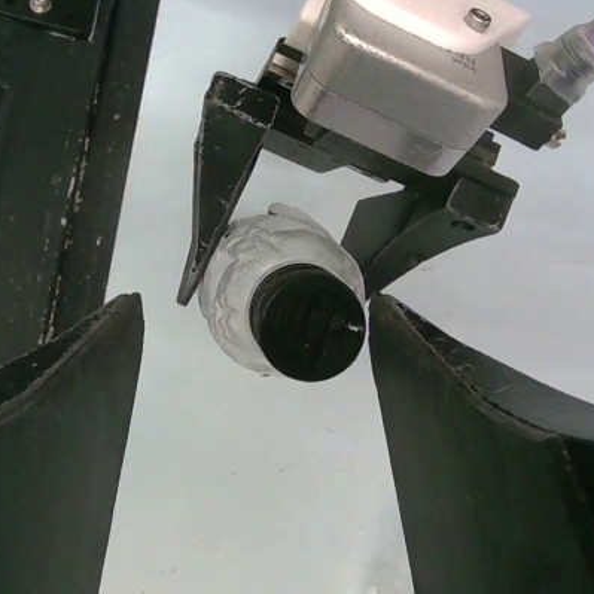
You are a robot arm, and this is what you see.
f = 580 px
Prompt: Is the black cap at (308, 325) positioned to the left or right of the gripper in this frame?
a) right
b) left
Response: a

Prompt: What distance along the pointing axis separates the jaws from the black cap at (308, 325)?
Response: 0.5 cm

